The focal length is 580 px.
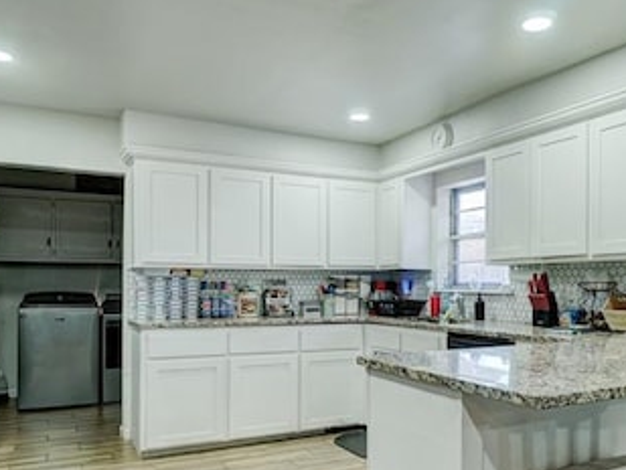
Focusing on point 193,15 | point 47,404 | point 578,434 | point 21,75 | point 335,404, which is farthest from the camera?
point 47,404

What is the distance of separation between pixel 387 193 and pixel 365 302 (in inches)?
38.6

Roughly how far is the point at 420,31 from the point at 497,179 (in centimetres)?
126

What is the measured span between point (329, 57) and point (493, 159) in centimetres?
132

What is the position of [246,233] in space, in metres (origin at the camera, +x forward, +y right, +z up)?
(4.55, -0.49, -0.01)

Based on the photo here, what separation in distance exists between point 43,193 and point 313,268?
10.9 feet

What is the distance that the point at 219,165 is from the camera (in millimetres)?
4513

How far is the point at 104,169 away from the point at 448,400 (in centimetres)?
370

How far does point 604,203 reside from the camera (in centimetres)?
304

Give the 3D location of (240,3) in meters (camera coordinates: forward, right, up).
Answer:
(2.76, -0.31, 1.02)

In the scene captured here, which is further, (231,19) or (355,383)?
(355,383)

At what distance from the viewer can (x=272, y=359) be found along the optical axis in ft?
14.1

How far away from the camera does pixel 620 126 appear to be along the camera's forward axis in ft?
9.80

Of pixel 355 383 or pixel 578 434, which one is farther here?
pixel 355 383

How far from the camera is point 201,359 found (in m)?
4.08

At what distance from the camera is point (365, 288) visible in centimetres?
520

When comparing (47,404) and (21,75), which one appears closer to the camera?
(21,75)

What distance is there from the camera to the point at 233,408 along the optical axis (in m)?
4.13

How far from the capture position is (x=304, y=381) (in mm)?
4376

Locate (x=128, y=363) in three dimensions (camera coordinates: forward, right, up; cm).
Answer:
(444, -138, -99)

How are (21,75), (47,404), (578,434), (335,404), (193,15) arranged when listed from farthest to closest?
(47,404) → (335,404) → (21,75) → (193,15) → (578,434)

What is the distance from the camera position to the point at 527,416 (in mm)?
1572

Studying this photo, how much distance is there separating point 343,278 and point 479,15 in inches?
112
